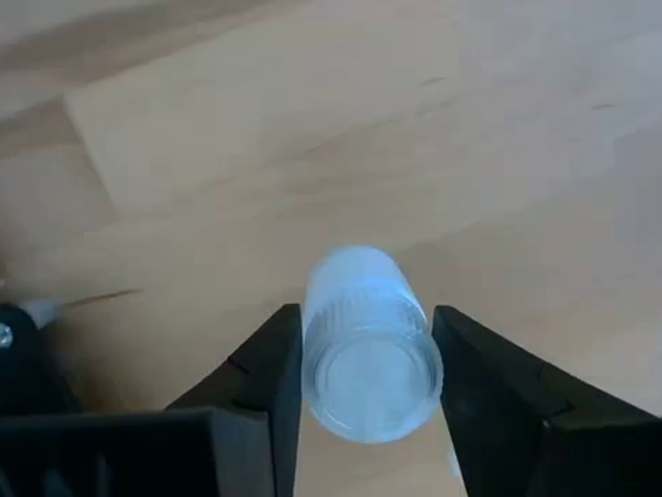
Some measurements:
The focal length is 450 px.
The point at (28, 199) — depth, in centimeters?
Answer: 16.6 cm
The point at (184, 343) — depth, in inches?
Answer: 7.2 in
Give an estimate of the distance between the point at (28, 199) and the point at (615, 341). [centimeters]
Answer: 24.6 cm
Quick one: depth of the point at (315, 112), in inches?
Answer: 6.5 in
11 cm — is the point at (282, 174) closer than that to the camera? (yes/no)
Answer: No
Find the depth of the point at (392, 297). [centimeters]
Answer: 10.3 cm
